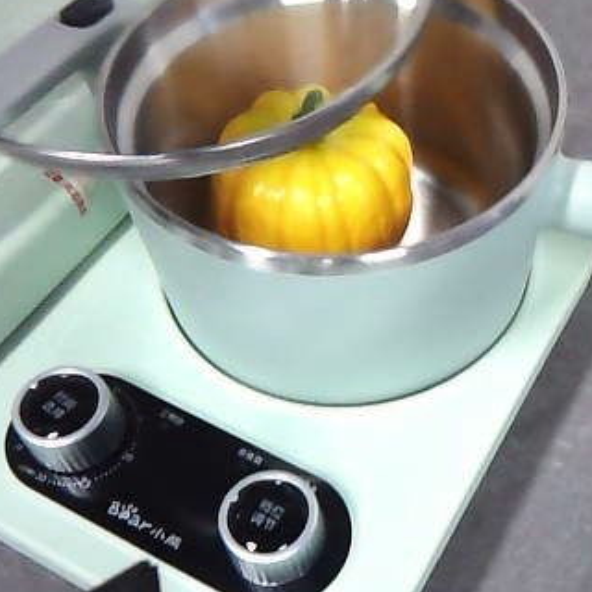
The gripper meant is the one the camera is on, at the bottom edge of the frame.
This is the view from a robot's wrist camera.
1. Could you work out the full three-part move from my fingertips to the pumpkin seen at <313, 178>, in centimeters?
left: 4.0; up: 3.1; forward: 21.5
